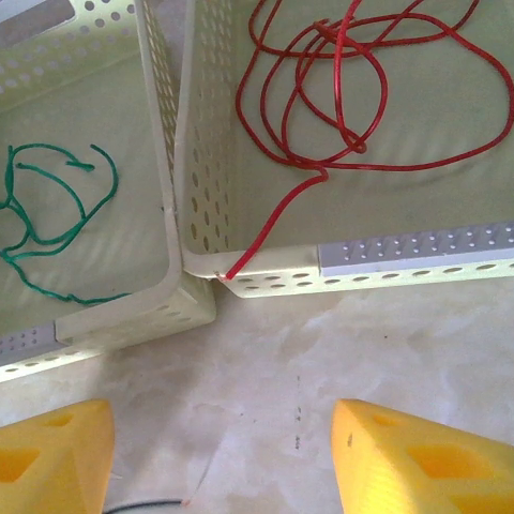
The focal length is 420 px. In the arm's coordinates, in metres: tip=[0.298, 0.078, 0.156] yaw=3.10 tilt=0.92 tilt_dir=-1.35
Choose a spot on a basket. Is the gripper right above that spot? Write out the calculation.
Basket: pixel (489, 195)
Going straight down, the gripper lands at: (310, 439)
Error right in the image ≈ 0.113 m
Error up in the image ≈ 0.126 m
Image right, in the arm's axes = (cos(yaw), sin(yaw)) = (cos(3.10), sin(3.10)) = (-0.999, 0.042)
Image up, in the arm's axes = (-sin(yaw), cos(yaw)) = (-0.042, -0.999)
Move = error right × image right + error up × image up = 0.113 × (-0.999, 0.042) + 0.126 × (-0.042, -0.999) = (-0.118, -0.121) m
New position = tip + move = (0.298, 0.078) + (-0.118, -0.121) = (0.180, -0.043) m
Distance to move = √((-0.118)² + (-0.121)²) = 0.169 m
Lined up (within 0.02 m)? 0.169 ≥ 0.02, so no
